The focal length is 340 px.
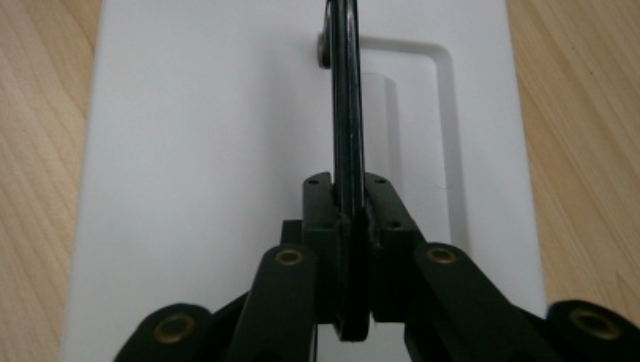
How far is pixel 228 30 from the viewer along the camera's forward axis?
0.130 m

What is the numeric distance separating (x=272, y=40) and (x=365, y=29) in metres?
0.039

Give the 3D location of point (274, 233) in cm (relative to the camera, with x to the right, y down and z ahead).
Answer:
(-1.6, 1.8, 11.8)

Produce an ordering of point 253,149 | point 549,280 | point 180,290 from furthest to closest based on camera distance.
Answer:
point 549,280 → point 253,149 → point 180,290

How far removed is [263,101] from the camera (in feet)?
0.428

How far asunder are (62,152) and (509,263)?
0.606 feet

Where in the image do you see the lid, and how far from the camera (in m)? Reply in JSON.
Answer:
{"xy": [217, 146], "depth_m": 0.123}

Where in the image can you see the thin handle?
(343, 106)

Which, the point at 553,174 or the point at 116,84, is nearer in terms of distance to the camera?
the point at 116,84

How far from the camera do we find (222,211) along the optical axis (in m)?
0.121

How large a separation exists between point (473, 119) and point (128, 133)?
13.4 cm

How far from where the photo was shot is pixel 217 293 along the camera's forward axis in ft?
0.335

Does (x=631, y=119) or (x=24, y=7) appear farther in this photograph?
(x=631, y=119)

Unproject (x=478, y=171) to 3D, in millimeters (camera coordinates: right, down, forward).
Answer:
(65, -4, 142)

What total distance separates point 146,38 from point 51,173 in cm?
6.6

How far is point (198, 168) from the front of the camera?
4.74 inches

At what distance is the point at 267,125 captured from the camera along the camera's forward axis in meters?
0.130

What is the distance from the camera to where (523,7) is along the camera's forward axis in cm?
20.0

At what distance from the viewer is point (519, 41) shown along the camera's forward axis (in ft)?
0.639
